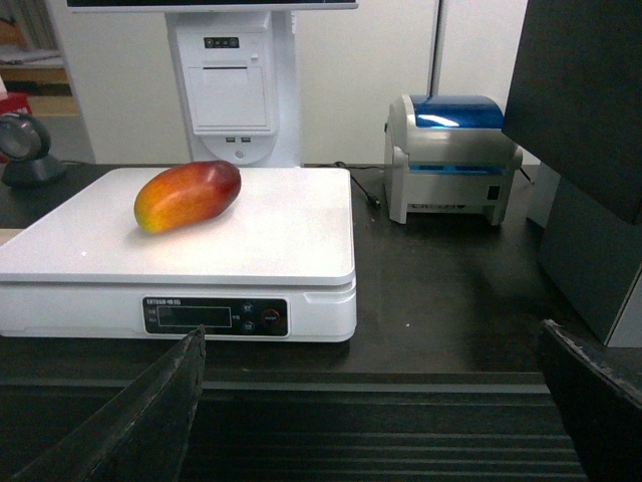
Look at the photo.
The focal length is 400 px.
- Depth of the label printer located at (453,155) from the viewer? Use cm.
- I'd estimate 56.7 centimeters.
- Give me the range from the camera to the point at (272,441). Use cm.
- It's about 41.4 centimeters away.
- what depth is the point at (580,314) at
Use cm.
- Estimated at 43.6 centimeters.
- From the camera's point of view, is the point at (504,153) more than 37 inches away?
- no
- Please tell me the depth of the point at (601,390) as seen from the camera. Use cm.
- Looks like 7.9 centimeters.
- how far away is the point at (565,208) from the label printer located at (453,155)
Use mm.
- Around 164 millimeters, point to point.
